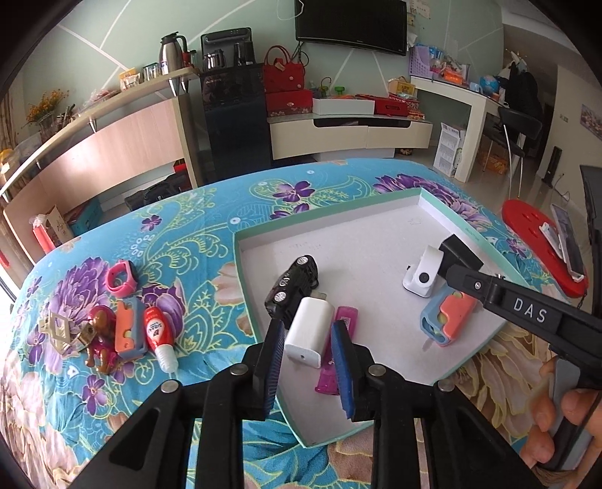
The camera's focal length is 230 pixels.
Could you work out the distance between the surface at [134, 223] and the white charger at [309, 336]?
37.1 cm.
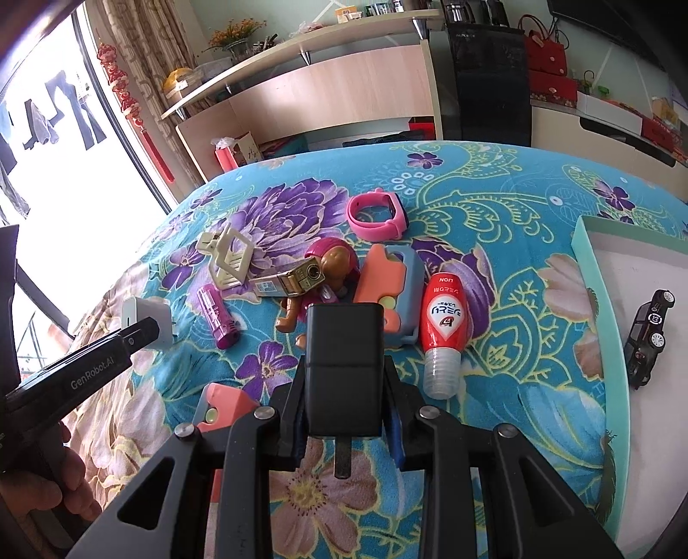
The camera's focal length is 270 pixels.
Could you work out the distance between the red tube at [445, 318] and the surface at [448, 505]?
10.4 cm.
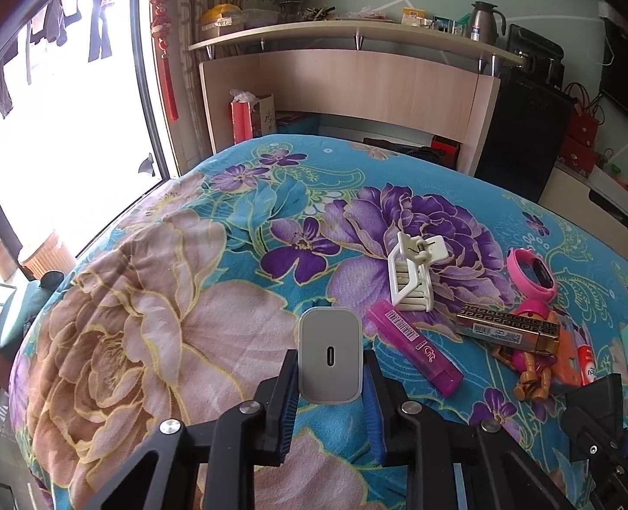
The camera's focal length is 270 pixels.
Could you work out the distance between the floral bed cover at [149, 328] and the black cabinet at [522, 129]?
133.4 cm.
